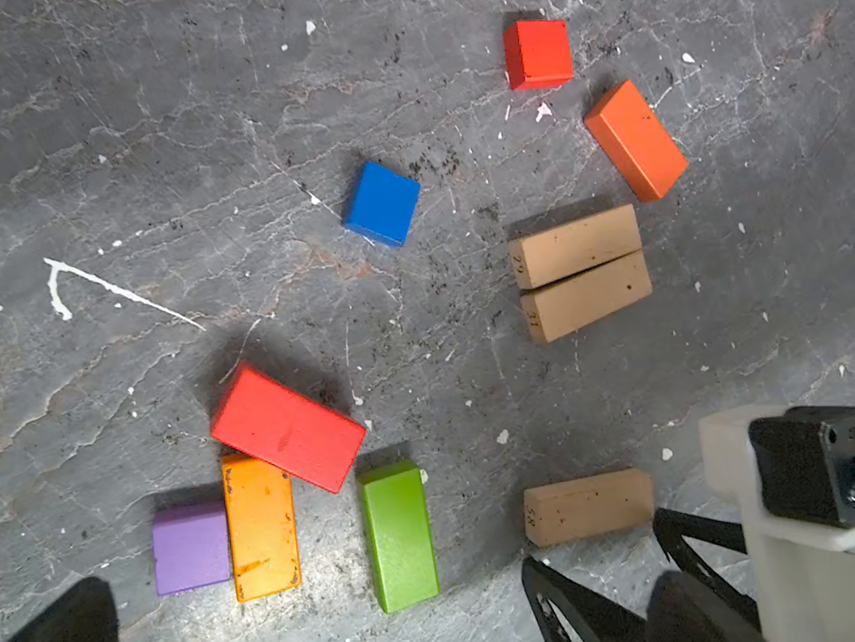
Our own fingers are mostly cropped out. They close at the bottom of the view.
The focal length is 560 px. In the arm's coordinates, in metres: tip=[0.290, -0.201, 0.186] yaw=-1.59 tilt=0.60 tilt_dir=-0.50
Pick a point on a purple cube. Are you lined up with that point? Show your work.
Purple cube: at (189, 529)
Spot straight below the gripper: (274, 444)
Offset right in the picture ≈ -0.033 m
Offset up in the picture ≈ -0.035 m
Picture right, in the arm's axes = (cos(yaw), sin(yaw)) = (cos(-1.59), sin(-1.59)) = (-0.019, -1.000)
Picture up, in the arm's axes = (-sin(yaw), cos(yaw)) = (1.000, -0.019)
Move = offset right × picture right + offset up × picture up = -0.033 × (-0.019, -1.000) + (-0.035) × (1.000, -0.019) = (-0.034, 0.034) m
Target = tip + move = (0.290, -0.201) + (-0.034, 0.034) = (0.256, -0.167) m
Length of the move = √((-0.034)² + 0.034²) = 0.048 m
Lined up (within 0.02 m)? 0.048 ≥ 0.02, so no
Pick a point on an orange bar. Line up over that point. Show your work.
Orange bar: at (261, 518)
Spot straight below the gripper: (274, 444)
Offset right in the picture ≈ -0.003 m
Offset up in the picture ≈ -0.033 m
Picture right, in the arm's axes = (cos(yaw), sin(yaw)) = (cos(-1.59), sin(-1.59)) = (-0.019, -1.000)
Picture up, in the arm's axes = (-sin(yaw), cos(yaw)) = (1.000, -0.019)
Move = offset right × picture right + offset up × picture up = -0.003 × (-0.019, -1.000) + (-0.033) × (1.000, -0.019) = (-0.033, 0.004) m
Target = tip + move = (0.290, -0.201) + (-0.033, 0.004) = (0.257, -0.197) m
Length of the move = √((-0.033)² + 0.004²) = 0.033 m
Already lined up (within 0.02 m)? 0.033 ≥ 0.02, so no
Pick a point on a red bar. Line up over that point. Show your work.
Red bar: at (266, 422)
Spot straight below the gripper: (274, 444)
Offset right in the picture ≈ -0.003 m
Offset up in the picture ≈ 0.009 m
Picture right, in the arm's axes = (cos(yaw), sin(yaw)) = (cos(-1.59), sin(-1.59)) = (-0.019, -1.000)
Picture up, in the arm's axes = (-sin(yaw), cos(yaw)) = (1.000, -0.019)
Move = offset right × picture right + offset up × picture up = -0.003 × (-0.019, -1.000) + 0.009 × (1.000, -0.019) = (0.009, 0.003) m
Target = tip + move = (0.290, -0.201) + (0.009, 0.003) = (0.299, -0.198) m
Length of the move = √(0.009² + 0.003²) = 0.009 m
Already lined up (within 0.02 m)? 0.009 < 0.02, so yes
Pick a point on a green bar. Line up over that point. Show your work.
Green bar: at (394, 488)
Spot straight below the gripper: (274, 444)
Offset right in the picture ≈ 0.058 m
Offset up in the picture ≈ -0.025 m
Picture right, in the arm's axes = (cos(yaw), sin(yaw)) = (cos(-1.59), sin(-1.59)) = (-0.019, -1.000)
Picture up, in the arm's axes = (-sin(yaw), cos(yaw)) = (1.000, -0.019)
Move = offset right × picture right + offset up × picture up = 0.058 × (-0.019, -1.000) + (-0.025) × (1.000, -0.019) = (-0.026, -0.058) m
Target = tip + move = (0.290, -0.201) + (-0.026, -0.058) = (0.264, -0.259) m
Length of the move = √((-0.026)² + (-0.058)²) = 0.064 m
Already lined up (within 0.02 m)? 0.064 ≥ 0.02, so no
